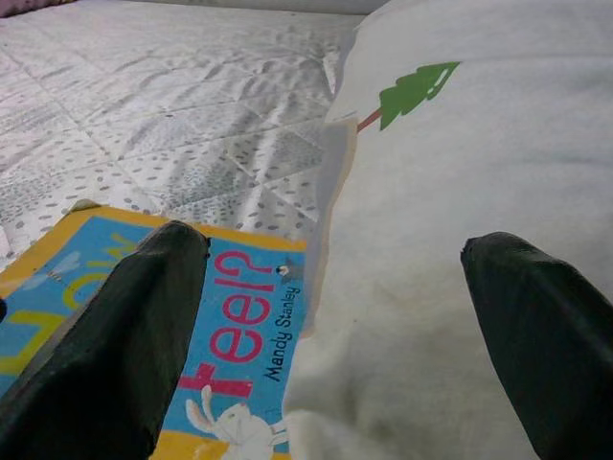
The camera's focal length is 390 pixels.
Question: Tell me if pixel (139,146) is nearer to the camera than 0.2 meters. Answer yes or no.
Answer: No

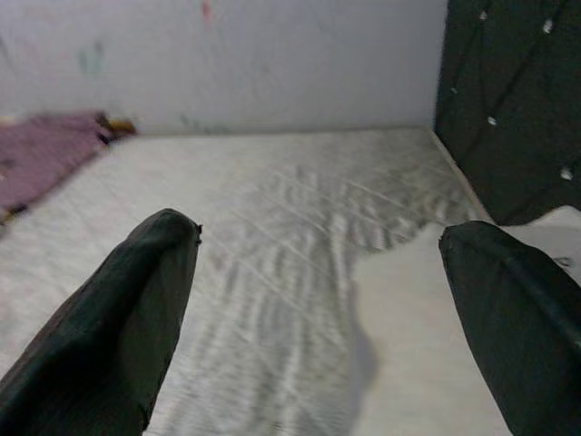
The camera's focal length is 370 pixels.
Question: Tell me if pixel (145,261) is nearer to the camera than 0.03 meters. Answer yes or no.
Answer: No

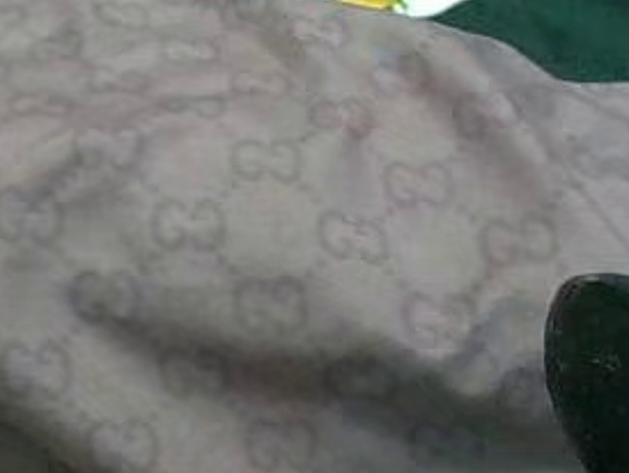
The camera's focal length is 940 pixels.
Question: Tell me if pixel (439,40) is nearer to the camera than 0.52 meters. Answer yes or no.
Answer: Yes

